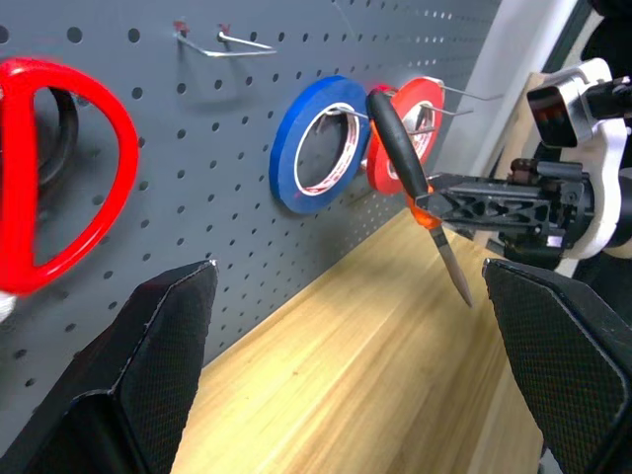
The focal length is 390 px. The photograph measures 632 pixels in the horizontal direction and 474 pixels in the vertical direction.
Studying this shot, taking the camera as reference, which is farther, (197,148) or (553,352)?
(197,148)

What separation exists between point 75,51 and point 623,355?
0.203 meters

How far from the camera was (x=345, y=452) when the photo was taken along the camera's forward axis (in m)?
0.315

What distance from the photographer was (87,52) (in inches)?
6.40

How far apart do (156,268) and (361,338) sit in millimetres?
235

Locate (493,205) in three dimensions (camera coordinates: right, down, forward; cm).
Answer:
(11.2, -2.1, 23.9)

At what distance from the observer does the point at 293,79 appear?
0.276 m

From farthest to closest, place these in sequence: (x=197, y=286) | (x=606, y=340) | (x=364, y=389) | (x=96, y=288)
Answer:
(x=364, y=389)
(x=96, y=288)
(x=197, y=286)
(x=606, y=340)

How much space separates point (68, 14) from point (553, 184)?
0.265 metres

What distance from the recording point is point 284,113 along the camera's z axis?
0.285 meters

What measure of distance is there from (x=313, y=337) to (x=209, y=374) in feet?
0.361

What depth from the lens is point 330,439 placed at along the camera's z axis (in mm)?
321

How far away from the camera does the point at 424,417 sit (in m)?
0.355

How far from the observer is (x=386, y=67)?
1.254ft

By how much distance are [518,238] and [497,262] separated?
169 mm

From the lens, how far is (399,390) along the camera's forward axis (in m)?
0.372

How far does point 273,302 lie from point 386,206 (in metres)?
0.261

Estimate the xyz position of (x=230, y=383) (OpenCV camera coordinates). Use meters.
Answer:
(-0.074, 0.129, 0.343)

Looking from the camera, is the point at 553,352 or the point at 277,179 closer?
the point at 553,352

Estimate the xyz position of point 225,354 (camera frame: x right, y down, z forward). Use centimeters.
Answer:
(-8.3, 10.8, 36.4)

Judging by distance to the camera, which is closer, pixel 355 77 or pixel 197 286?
pixel 197 286

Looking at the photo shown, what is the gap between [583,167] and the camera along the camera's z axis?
9.40 inches

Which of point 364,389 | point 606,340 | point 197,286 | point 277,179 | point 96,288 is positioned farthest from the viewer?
point 364,389
